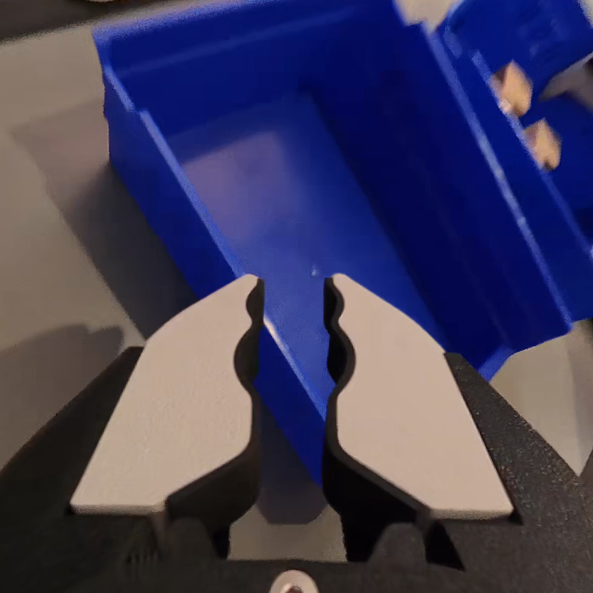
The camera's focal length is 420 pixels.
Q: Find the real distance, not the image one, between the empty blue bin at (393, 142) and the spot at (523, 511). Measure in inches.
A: 12.3 inches
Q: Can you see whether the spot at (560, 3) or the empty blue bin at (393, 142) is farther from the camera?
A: the spot at (560, 3)
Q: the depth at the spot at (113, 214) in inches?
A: 10.3 inches
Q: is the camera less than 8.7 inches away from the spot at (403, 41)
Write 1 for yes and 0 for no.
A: 0
